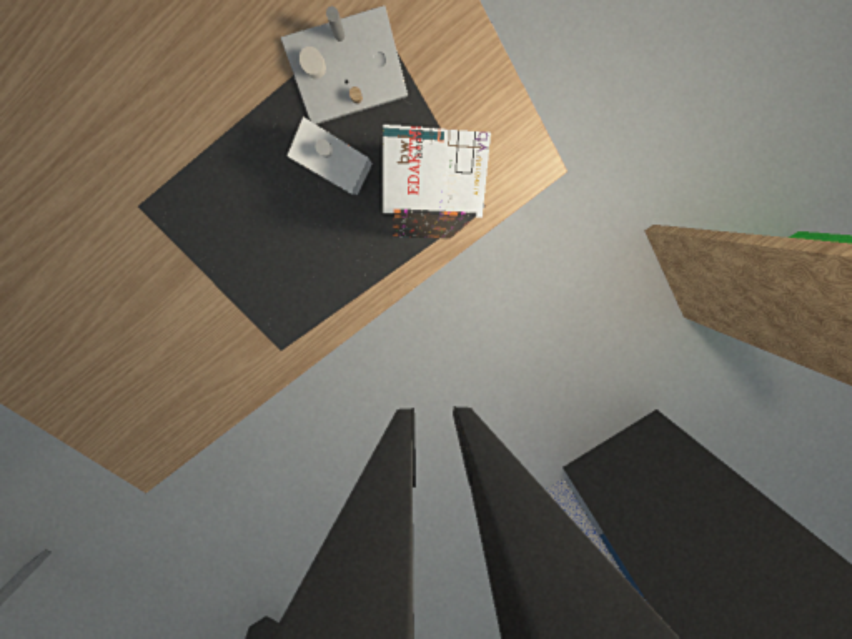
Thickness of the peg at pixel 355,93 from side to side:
1.6 centimetres
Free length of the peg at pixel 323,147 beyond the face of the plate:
1.8 centimetres
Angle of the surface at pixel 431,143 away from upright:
90°
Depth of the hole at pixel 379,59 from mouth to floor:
0.4 centimetres
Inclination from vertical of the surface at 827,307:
0°
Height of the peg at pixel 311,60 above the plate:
1.9 centimetres
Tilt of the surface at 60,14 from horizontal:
0°
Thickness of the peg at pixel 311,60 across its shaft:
3.0 centimetres
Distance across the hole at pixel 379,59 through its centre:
1.7 centimetres
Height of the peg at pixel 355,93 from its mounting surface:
1.8 centimetres
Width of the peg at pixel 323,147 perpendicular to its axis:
1.8 centimetres
